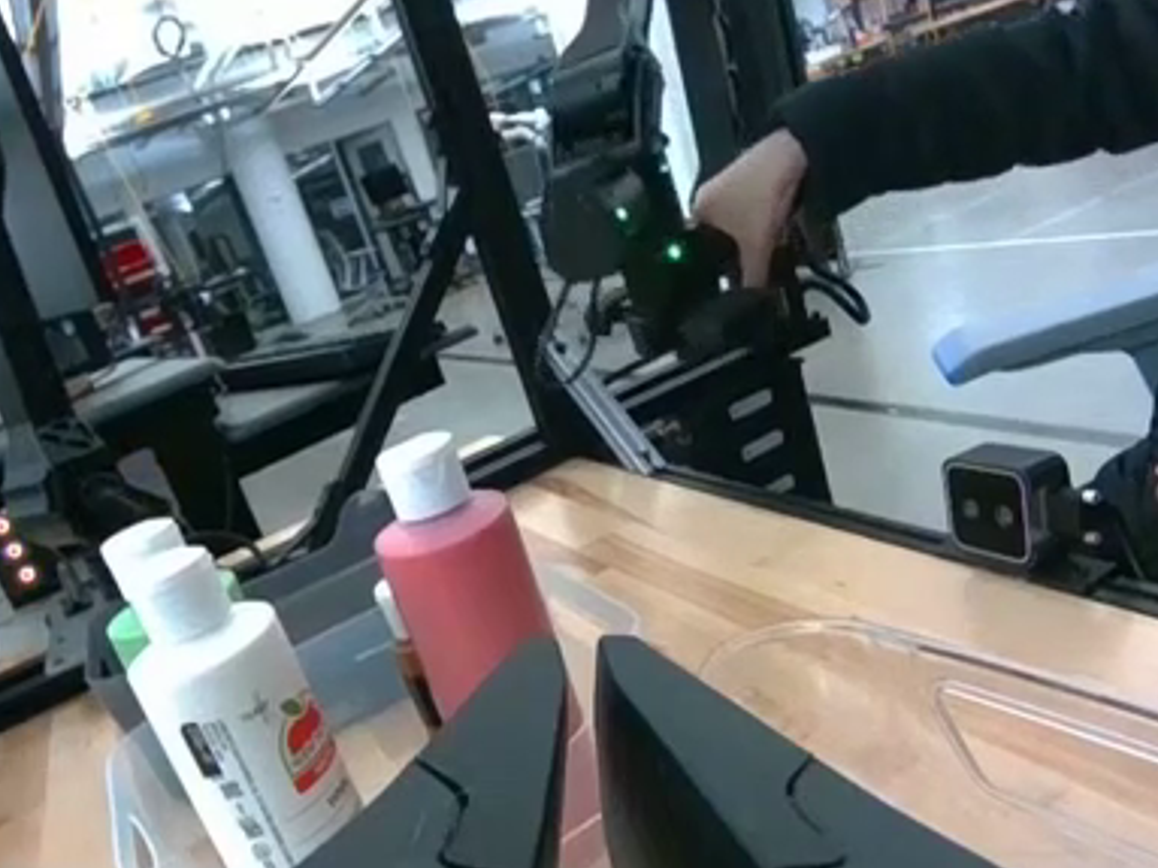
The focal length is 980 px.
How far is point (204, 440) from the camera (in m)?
1.20
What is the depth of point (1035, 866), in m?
0.30
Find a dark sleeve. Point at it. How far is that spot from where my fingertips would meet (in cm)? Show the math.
Where the fingertips would meet: pixel (580, 674), depth ≈ 11.0 cm
Dark sleeve: pixel (1062, 86), depth ≈ 51.5 cm
Ahead = object depth - fingertip depth = 51.5 - 11.0 = 40.5 cm
Right of the fingertips ≈ 29.4 cm
Down from the fingertips ≈ -24.0 cm
Straight-line distance = √(ahead² + right² + down²) = √(40.5² + 29.4² + (-24.0)²) = 55.5 cm
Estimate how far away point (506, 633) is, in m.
0.34
